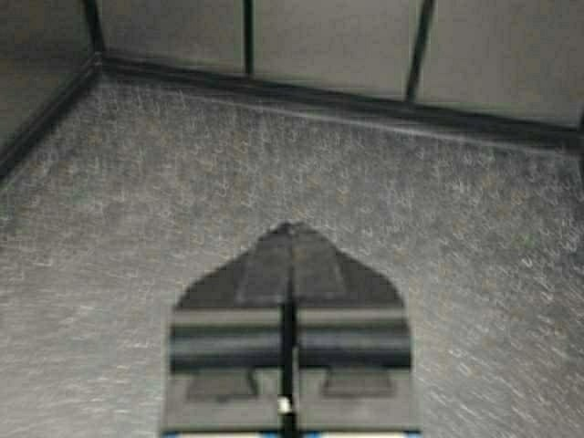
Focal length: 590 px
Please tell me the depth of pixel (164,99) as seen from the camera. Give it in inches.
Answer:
Close to 61.6 inches.
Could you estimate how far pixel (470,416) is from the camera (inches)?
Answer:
Looks like 39.1 inches.
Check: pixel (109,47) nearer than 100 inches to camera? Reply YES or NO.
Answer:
YES
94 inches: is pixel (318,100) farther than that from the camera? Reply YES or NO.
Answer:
NO
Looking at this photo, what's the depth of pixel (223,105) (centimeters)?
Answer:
It's about 155.5 centimeters away.
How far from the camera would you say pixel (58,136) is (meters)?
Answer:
1.457 meters from the camera.
